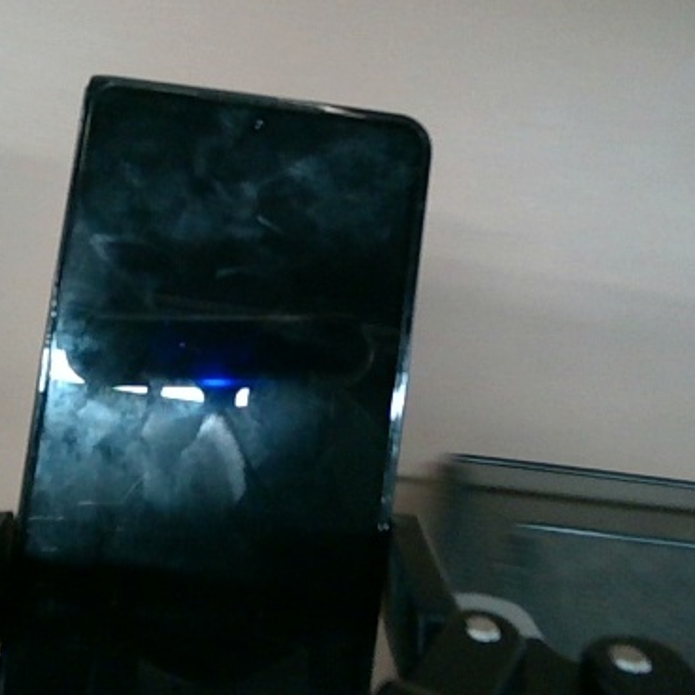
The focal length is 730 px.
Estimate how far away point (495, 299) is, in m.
0.33
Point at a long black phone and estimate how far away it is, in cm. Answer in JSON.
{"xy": [206, 490], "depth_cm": 13.9}
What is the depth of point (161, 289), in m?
0.14
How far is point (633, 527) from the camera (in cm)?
35.7
